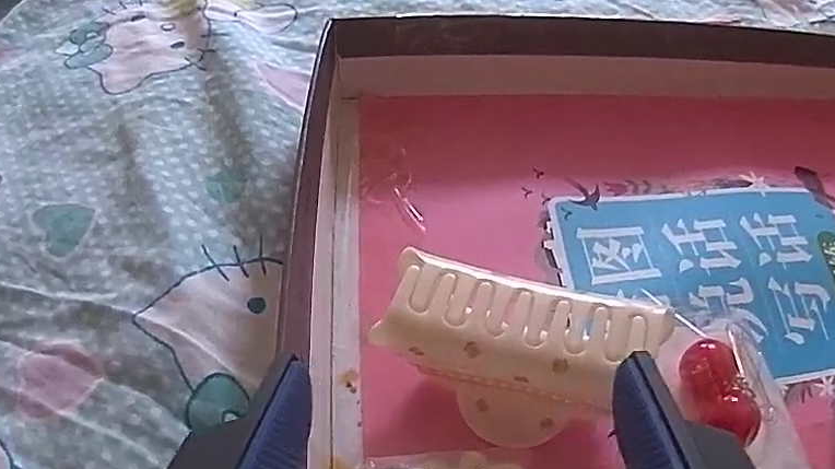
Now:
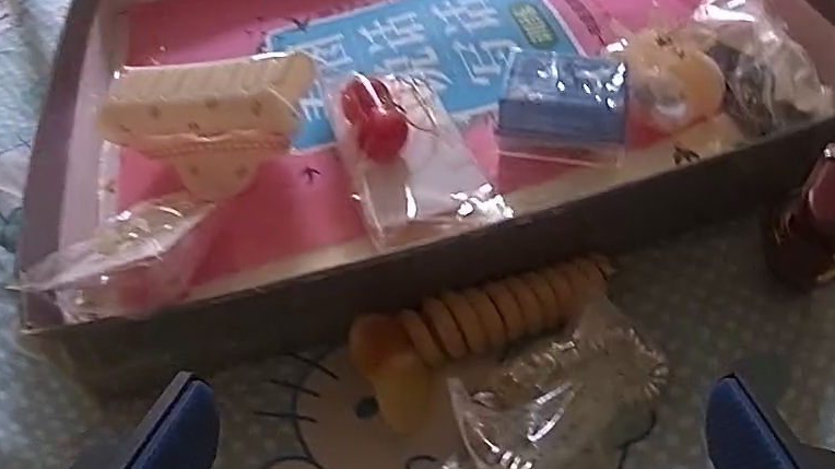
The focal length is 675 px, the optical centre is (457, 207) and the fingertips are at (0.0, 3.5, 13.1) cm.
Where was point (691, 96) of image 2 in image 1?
out of view
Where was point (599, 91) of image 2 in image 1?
out of view
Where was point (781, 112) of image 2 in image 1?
out of view
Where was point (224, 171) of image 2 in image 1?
[526, 419]
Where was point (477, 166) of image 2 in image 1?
[808, 464]
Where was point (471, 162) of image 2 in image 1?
[804, 459]
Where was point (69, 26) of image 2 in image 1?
[308, 128]
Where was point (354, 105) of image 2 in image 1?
[708, 381]
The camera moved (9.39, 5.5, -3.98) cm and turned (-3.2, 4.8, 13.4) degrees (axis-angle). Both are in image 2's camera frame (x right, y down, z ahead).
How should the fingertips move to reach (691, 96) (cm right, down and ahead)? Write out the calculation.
In image 1: out of view, so can't triangulate
Depth ≈ 22.2 cm
Right of the camera ≈ 8.1 cm
Down from the camera ≈ -3.8 cm
From the fingertips = (right, down, depth) − fingertips = (8.1, -3.8, 22.2) − (0.0, 3.5, 13.1) = (8.1, -7.3, 9.1) cm
Would closing now pinch that exact spot? no
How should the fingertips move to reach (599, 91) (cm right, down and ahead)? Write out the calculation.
In image 1: out of view, so can't triangulate
Depth ≈ 21.2 cm
Right of the camera ≈ 4.6 cm
Down from the camera ≈ -3.8 cm
From the fingertips = (right, down, depth) − fingertips = (4.6, -3.8, 21.2) − (0.0, 3.5, 13.1) = (4.6, -7.3, 8.1) cm
Would closing now pinch that exact spot? no
